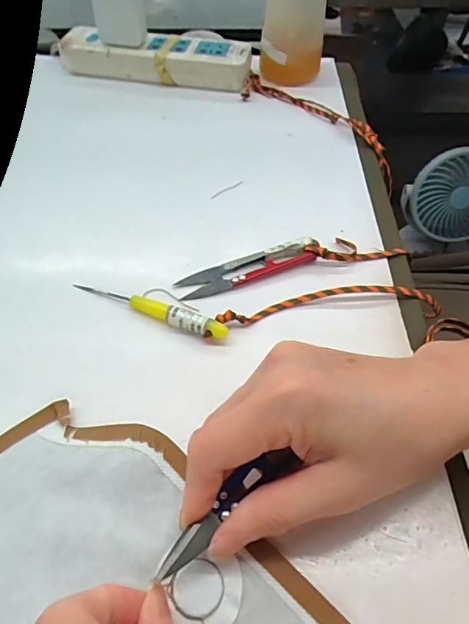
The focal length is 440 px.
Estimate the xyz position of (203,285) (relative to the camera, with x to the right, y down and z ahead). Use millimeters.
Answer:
(-20, -17, 294)

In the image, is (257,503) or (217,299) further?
(217,299)

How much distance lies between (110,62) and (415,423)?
462 mm

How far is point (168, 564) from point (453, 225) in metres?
0.893

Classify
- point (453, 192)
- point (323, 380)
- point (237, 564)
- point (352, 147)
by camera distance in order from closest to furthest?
point (323, 380), point (237, 564), point (352, 147), point (453, 192)

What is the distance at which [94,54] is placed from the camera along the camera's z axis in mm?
457

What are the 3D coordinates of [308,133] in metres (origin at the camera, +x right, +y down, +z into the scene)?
(0.069, -0.168, 0.415)

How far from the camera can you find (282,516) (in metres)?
0.177

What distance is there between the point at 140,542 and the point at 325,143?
1.161 ft

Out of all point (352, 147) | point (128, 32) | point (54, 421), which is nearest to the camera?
point (54, 421)

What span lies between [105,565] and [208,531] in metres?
0.049

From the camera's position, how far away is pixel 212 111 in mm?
432

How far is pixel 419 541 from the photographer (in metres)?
0.200

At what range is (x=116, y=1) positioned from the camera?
422 millimetres

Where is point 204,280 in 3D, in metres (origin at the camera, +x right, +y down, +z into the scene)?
(-0.020, -0.021, 0.298)

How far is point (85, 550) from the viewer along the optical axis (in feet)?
0.637

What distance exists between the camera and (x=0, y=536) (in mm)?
197

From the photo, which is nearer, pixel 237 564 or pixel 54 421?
pixel 237 564

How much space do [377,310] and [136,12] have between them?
14.55 inches

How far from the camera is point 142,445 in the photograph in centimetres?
22.3

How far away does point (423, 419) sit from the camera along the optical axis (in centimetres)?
17.2

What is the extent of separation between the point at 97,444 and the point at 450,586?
17.2cm

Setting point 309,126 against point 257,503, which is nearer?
point 257,503
